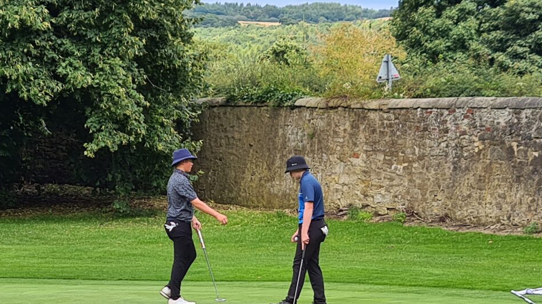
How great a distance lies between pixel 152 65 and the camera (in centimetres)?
3188

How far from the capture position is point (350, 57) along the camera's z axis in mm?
53975

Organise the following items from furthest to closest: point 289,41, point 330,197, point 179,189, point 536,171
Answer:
point 289,41
point 330,197
point 536,171
point 179,189

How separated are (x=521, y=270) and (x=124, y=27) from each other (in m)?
12.1

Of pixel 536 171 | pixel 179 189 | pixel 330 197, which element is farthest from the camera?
pixel 330 197

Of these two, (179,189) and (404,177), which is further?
(404,177)

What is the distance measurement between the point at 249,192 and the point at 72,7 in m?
8.03

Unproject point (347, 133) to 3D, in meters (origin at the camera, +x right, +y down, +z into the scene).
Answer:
(1.92, -0.46, 31.12)

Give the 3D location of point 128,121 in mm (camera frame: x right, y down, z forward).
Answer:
(-3496, -760, 29998)

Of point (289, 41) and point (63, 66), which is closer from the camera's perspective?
point (63, 66)

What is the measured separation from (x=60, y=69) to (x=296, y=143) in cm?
717

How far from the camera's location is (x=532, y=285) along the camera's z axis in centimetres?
1859

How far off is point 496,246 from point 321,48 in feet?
131

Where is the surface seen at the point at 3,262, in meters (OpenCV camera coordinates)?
(-4.73, 1.96, 21.52)

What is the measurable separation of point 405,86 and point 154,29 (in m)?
6.50

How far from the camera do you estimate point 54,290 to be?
1612 cm

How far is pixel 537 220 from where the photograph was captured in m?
27.0

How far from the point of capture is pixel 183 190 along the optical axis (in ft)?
48.4

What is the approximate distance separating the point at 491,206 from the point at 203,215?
8.12 metres

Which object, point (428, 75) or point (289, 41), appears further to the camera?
point (289, 41)

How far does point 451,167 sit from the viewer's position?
28.8 metres

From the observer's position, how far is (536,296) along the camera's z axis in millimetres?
16584

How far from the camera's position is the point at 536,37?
50.1m
